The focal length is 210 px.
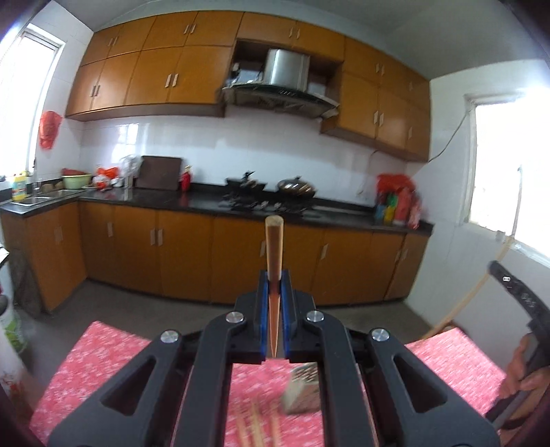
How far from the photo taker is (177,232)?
131.2 centimetres

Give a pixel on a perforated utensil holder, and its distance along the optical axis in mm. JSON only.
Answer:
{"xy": [302, 388], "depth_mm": 247}

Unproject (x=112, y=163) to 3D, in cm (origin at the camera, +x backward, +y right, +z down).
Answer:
(-160.9, -163.0, -61.2)

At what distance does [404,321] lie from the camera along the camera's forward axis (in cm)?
153.5

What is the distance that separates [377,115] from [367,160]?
55.9 cm

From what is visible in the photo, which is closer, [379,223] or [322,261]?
[322,261]

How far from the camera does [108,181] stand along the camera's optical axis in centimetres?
151.3

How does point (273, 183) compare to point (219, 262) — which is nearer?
point (219, 262)

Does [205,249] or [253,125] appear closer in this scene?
[205,249]

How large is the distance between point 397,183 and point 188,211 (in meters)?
1.93

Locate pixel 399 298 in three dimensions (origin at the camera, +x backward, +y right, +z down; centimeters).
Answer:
(-188.2, 134.5, 79.0)

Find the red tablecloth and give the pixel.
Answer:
(103, 353)

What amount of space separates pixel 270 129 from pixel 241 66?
2.329 ft

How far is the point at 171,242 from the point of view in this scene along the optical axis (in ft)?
4.34

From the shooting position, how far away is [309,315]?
0.255 feet

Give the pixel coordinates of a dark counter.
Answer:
[205, 199]

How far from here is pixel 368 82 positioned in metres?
1.42

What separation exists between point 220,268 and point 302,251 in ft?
1.94

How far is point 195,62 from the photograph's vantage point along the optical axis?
46.88 inches

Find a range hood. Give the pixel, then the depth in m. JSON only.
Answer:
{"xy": [282, 82], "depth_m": 1.395}

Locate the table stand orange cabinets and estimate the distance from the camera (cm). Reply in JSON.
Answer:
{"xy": [205, 258], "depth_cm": 139.2}

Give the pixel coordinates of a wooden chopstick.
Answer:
(273, 247)

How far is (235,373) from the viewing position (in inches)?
14.90
